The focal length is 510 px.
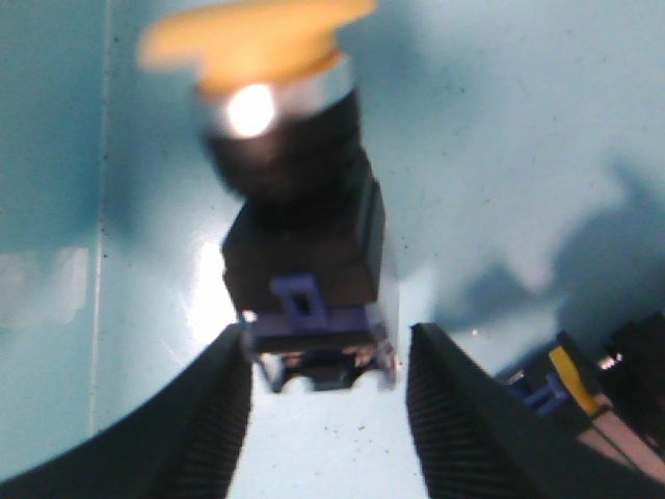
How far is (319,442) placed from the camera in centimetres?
16.3

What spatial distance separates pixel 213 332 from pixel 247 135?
8.3cm

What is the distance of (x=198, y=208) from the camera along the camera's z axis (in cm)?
14.1

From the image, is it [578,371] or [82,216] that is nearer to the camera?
[578,371]

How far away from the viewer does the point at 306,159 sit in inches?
3.54

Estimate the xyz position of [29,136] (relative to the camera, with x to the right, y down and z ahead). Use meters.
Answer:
(-0.065, -0.022, 0.113)

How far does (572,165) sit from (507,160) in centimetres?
1.6

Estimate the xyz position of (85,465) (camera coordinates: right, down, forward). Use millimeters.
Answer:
(-29, 28, 63)

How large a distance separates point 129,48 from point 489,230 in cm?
10.4

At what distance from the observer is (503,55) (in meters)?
0.124

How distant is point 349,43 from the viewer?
125 mm

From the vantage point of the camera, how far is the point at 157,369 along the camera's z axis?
6.24 inches

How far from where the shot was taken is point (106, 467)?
62 millimetres

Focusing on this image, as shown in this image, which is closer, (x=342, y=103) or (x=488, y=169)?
(x=342, y=103)

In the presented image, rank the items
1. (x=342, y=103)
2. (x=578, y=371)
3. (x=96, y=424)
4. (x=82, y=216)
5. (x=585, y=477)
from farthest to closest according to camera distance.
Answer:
(x=96, y=424)
(x=82, y=216)
(x=578, y=371)
(x=342, y=103)
(x=585, y=477)

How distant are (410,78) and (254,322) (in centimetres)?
7.1

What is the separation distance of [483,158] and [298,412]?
3.69 inches

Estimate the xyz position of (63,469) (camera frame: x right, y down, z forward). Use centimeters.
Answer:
(-3.2, 2.8, 6.1)

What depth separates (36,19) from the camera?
0.107 metres

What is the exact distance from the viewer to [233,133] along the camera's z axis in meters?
0.087

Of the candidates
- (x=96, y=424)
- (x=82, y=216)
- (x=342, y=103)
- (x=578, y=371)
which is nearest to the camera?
(x=342, y=103)

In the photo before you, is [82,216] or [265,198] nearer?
[265,198]
